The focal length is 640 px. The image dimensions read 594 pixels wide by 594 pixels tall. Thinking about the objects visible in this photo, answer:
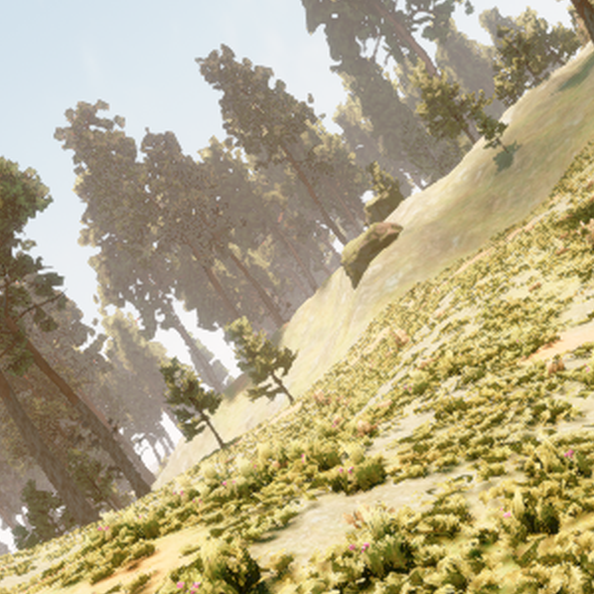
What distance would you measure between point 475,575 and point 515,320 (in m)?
11.1

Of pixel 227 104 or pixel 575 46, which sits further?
pixel 227 104

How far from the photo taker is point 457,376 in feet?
43.1

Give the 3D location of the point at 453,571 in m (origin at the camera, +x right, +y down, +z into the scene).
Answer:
(1.25, 2.18, 4.81)

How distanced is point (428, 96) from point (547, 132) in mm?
21254

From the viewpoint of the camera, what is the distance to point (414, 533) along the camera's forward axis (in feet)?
19.0

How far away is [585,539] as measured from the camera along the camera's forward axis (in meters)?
5.05

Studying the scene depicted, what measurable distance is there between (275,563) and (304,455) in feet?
10.4

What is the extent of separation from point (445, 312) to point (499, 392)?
9.67 m

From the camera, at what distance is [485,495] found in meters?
6.12

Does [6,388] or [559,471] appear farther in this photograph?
[6,388]

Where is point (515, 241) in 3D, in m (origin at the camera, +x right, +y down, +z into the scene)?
(8.87, -2.13, 25.70)

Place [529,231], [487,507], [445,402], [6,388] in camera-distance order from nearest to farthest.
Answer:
[487,507], [445,402], [529,231], [6,388]

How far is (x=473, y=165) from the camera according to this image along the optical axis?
169ft

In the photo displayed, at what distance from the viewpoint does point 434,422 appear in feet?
31.5

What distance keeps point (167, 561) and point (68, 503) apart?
117ft

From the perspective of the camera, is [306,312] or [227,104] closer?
[306,312]

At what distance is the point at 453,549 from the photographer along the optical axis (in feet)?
17.6

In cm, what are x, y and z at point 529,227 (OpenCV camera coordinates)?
(973, -277, 2653)

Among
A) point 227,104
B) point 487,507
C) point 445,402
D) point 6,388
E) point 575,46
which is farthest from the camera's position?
point 227,104

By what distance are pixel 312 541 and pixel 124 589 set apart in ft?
6.21

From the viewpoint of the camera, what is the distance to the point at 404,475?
7.14 metres

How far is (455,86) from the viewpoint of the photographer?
63.7 metres
